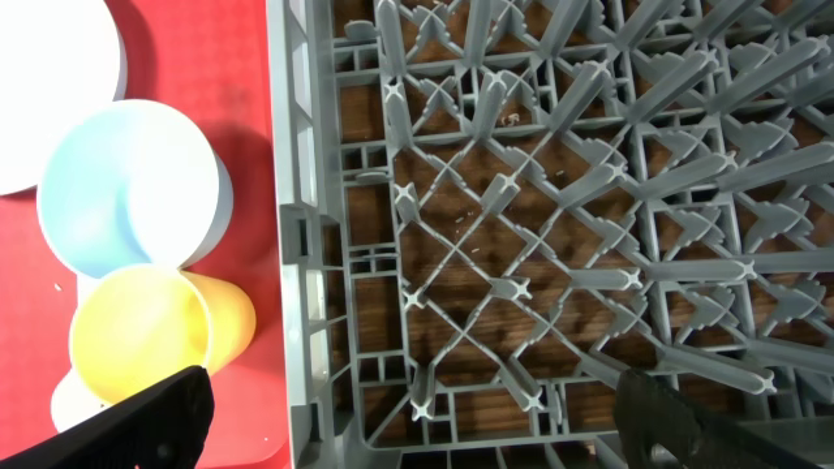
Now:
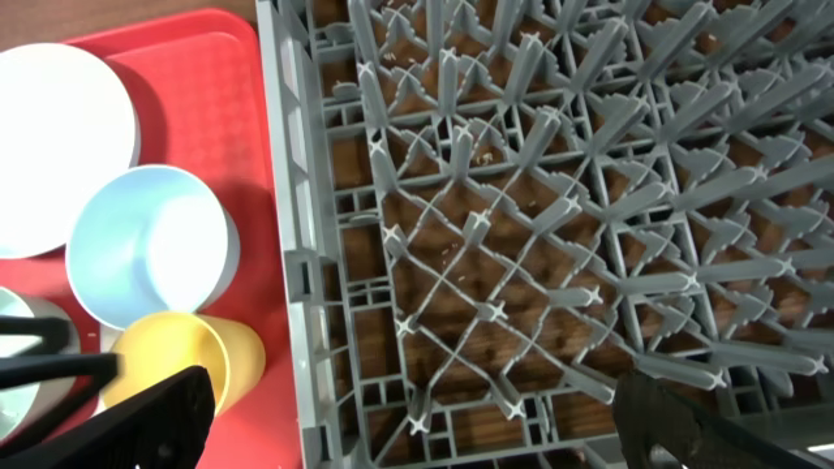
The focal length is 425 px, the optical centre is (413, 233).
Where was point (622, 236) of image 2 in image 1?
[658, 215]
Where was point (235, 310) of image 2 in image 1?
[224, 269]
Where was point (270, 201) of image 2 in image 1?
[268, 151]
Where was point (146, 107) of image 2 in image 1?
[133, 34]
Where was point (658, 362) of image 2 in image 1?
[687, 356]
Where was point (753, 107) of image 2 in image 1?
[825, 78]
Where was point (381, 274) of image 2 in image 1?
[387, 239]
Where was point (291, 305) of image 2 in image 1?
[284, 267]
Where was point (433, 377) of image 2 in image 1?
[437, 355]
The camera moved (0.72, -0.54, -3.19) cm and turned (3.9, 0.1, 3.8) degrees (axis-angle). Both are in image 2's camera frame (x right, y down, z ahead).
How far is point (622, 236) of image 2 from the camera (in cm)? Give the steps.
In image 1: (658, 215)
Lens distortion: small
Corrected for the turn = (658, 215) rotated by (-3.9, -0.1, -3.8) degrees = (656, 228)
Disparity in x = 656 - 622 = 34 px
Pixels from centre = 656 - 413 = 243 px
Depth = (focal length × move right - pixels from centre × move ahead) / disparity = (425 × 0.72 - 243 × (-3.19)) / 34 = (306 - (-775.17)) / 34 = 1081.17 / 34 = 31.8 cm
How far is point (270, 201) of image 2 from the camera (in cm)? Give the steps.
In image 1: (268, 151)
Lens distortion: small
Corrected for the turn = (268, 151) rotated by (-3.9, -0.1, -3.8) degrees = (265, 190)
Disparity in y = 190 - 201 = -11 px
Pixels from centre = 190 - 233 = -43 px
Depth = (focal length × move down - pixels from centre × move ahead) / disparity = (425 × (-0.54) - (-43) × (-3.19)) / (-11) = (-229.5 - 137.17) / (-11) = -366.67 / (-11) = 33.3 cm
